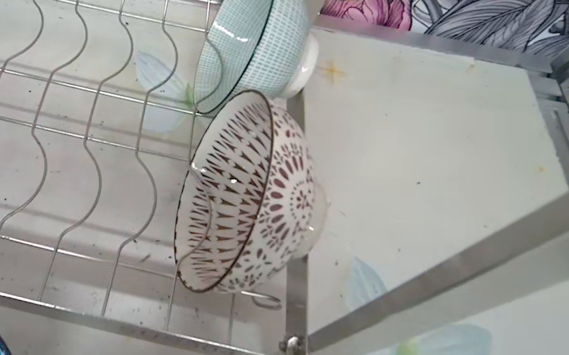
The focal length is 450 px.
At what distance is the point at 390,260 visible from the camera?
38.8 cm

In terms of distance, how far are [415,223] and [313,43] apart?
165mm

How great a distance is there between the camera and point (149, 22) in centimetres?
41.3

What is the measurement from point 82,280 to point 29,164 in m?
0.097

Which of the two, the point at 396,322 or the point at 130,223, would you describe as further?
the point at 130,223

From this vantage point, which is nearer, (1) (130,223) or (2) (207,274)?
(2) (207,274)

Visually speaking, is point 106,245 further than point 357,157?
No

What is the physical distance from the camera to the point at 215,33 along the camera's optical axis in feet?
1.219

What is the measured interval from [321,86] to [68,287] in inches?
11.26

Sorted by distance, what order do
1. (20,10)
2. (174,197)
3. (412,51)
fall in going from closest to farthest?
(174,197), (20,10), (412,51)

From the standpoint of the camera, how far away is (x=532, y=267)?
0.155 meters

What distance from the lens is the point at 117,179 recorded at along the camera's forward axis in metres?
0.331

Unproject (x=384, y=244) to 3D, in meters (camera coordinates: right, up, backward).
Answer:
(0.069, -0.048, -0.393)

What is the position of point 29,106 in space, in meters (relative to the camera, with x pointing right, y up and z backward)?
(-0.209, 0.055, -0.328)

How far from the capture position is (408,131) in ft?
1.505

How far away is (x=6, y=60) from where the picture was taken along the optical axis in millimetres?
334

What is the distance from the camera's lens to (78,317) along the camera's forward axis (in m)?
0.252

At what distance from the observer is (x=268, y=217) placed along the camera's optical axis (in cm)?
22.0

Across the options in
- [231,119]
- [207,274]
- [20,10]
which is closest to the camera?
[207,274]

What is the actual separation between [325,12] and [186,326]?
0.365 meters

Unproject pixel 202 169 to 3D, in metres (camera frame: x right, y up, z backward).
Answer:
(-0.058, 0.005, -0.313)

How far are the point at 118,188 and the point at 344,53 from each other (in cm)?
26.7

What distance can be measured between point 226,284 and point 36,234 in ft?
0.509
